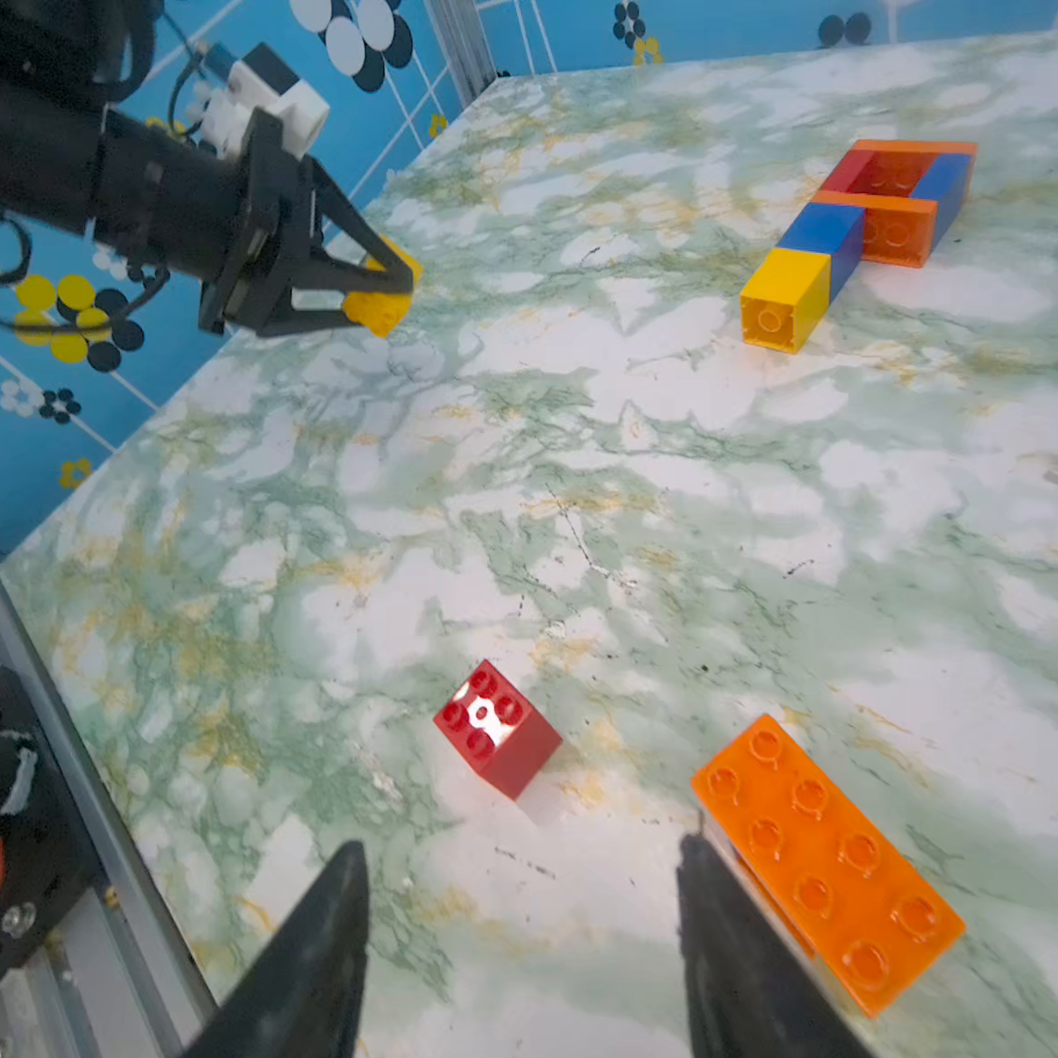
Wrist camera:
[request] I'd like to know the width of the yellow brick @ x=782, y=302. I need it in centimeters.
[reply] 5.0 cm
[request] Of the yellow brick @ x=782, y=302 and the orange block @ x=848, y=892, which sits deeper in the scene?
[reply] the yellow brick
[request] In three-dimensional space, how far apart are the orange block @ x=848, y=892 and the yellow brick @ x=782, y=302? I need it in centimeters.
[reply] 26.0 cm
